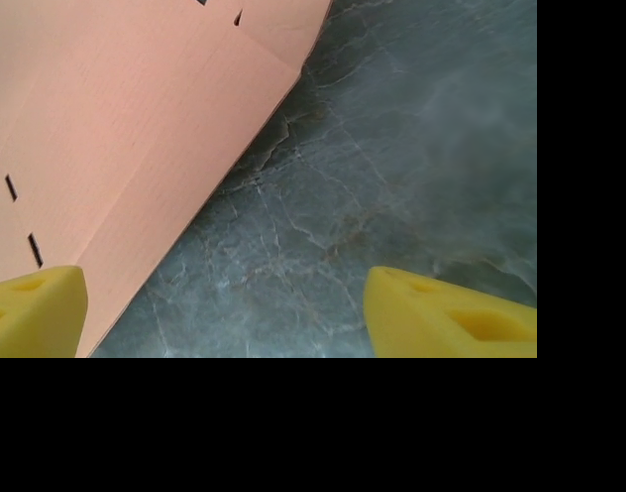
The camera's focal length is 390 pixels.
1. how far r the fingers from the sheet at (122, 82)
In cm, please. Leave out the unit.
11.2
